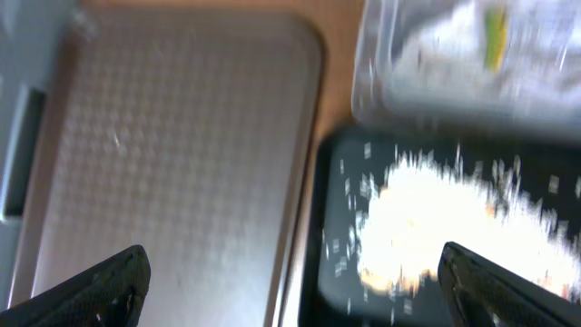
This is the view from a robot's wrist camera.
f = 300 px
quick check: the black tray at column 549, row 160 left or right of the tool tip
From what I can see, right.

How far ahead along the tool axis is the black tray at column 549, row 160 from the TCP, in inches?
Roughly 5.7 in.

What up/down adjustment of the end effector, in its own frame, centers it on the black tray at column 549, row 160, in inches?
The gripper should go 1.0 in down.

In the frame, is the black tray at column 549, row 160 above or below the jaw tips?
In the frame, the black tray at column 549, row 160 is above the jaw tips.

